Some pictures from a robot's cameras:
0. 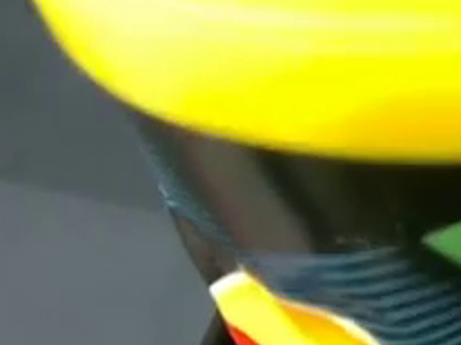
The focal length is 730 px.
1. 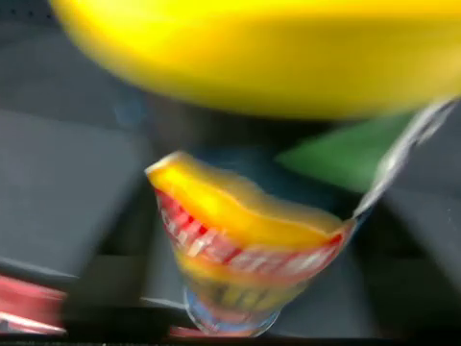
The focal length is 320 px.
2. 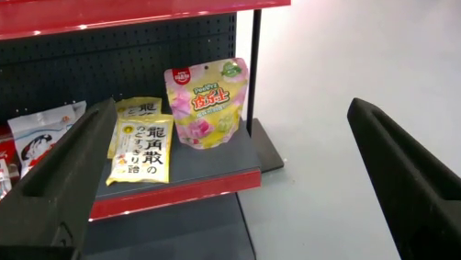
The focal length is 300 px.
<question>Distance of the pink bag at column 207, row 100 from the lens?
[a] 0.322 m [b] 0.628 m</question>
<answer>[b] 0.628 m</answer>
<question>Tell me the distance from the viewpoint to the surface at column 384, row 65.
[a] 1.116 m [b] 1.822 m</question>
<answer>[b] 1.822 m</answer>
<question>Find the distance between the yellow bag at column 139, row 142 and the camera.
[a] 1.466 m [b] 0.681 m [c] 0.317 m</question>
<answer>[b] 0.681 m</answer>
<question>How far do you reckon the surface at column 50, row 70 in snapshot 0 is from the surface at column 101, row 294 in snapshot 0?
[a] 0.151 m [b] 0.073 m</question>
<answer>[a] 0.151 m</answer>
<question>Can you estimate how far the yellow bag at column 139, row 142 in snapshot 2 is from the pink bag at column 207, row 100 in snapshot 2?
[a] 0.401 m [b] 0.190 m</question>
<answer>[b] 0.190 m</answer>
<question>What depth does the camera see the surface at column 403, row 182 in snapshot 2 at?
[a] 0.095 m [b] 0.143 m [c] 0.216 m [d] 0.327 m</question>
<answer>[a] 0.095 m</answer>
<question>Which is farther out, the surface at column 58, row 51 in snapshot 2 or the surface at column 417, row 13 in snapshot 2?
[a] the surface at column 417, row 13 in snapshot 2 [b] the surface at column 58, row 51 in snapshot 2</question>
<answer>[a] the surface at column 417, row 13 in snapshot 2</answer>
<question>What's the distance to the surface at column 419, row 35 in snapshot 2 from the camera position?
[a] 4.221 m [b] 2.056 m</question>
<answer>[b] 2.056 m</answer>
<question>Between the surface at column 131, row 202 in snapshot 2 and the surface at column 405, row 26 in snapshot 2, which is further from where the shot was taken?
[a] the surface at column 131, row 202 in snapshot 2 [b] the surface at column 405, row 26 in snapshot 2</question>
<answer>[b] the surface at column 405, row 26 in snapshot 2</answer>
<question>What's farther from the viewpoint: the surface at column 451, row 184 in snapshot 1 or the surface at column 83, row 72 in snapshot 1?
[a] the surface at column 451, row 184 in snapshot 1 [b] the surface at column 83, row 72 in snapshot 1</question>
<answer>[b] the surface at column 83, row 72 in snapshot 1</answer>
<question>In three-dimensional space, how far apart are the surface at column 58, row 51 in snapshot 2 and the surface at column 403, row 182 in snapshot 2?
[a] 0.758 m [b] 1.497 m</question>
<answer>[a] 0.758 m</answer>
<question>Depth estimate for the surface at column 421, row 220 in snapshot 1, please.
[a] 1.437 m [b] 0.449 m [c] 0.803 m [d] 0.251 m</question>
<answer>[d] 0.251 m</answer>
